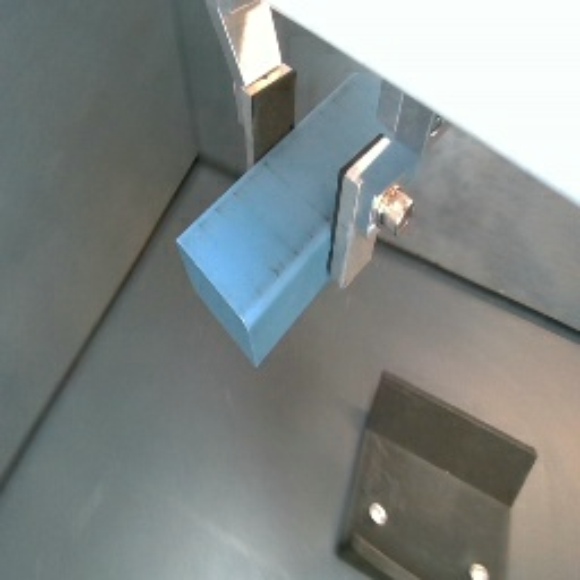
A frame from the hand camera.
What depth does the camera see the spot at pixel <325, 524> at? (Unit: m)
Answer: The spot at pixel <325, 524> sits about 0.272 meters away.
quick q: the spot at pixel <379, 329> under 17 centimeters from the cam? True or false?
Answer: false
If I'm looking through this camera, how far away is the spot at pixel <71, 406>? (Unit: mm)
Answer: The spot at pixel <71, 406> sits about 301 millimeters away.
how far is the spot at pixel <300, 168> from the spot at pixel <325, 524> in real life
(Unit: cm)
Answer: Best guess: 21.5 centimeters.
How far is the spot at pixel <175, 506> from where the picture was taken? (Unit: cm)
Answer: Roughly 27.4 centimeters from the viewpoint.
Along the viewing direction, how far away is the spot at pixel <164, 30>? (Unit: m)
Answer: About 0.383 meters from the camera.
